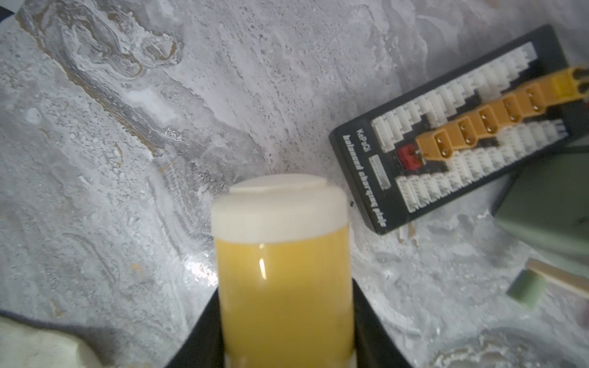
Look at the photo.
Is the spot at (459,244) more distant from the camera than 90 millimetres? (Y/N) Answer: Y
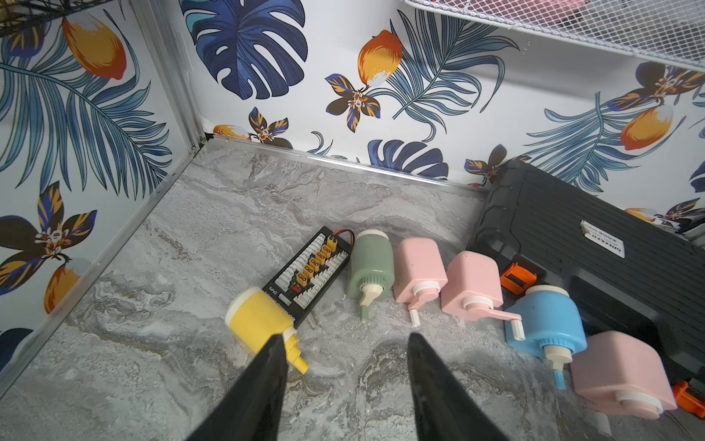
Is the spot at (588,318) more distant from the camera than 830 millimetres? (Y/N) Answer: N
